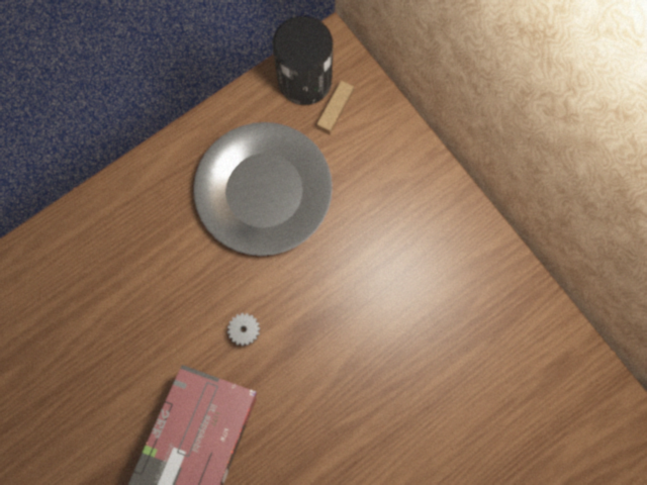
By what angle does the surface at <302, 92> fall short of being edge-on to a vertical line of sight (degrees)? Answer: 0
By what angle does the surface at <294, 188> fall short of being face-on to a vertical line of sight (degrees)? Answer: 0
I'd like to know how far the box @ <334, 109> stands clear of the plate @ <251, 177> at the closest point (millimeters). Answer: 21
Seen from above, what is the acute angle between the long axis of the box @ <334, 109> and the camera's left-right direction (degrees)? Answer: 63
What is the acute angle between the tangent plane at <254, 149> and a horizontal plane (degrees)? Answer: 23
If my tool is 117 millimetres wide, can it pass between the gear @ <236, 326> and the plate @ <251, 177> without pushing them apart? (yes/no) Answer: no
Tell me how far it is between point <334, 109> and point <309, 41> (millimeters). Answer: 107
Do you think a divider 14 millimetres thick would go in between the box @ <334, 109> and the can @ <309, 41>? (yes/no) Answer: no
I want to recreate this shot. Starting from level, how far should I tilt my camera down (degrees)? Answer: 78
